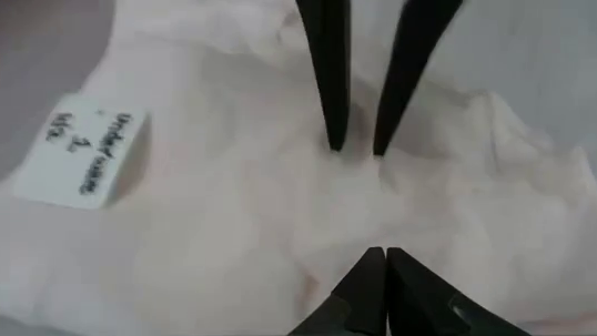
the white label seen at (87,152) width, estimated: 35 millimetres
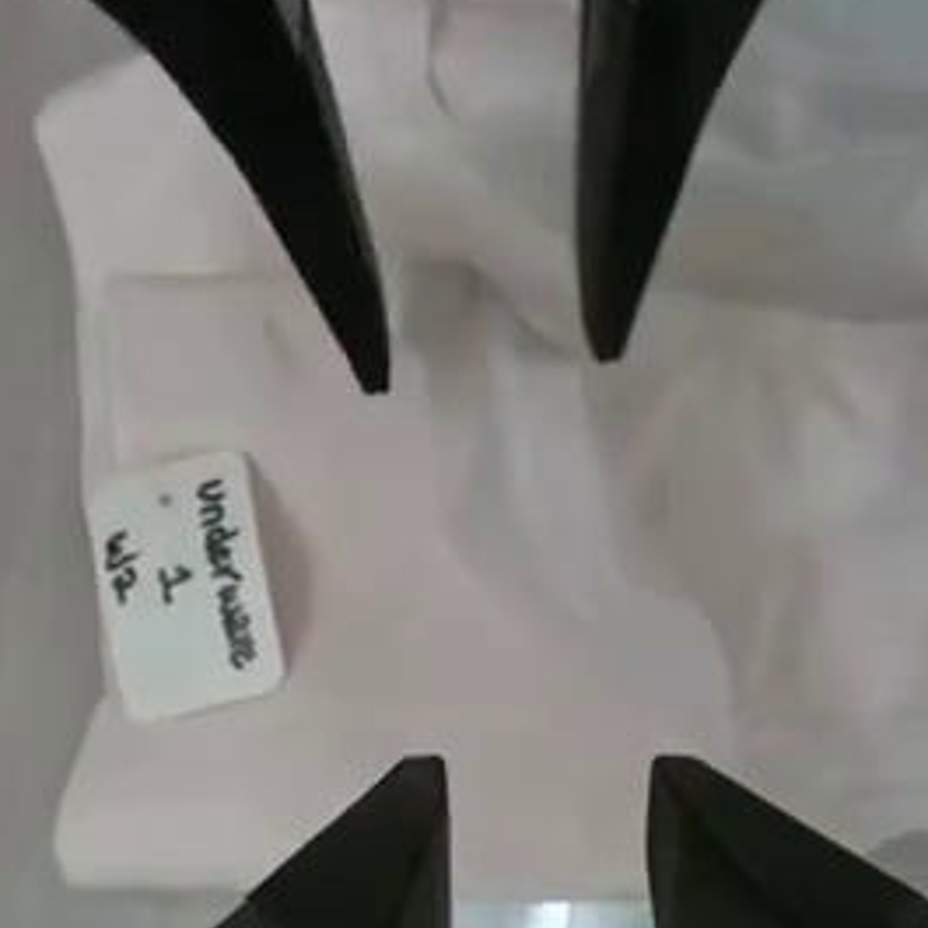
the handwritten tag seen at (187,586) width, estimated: 33 millimetres
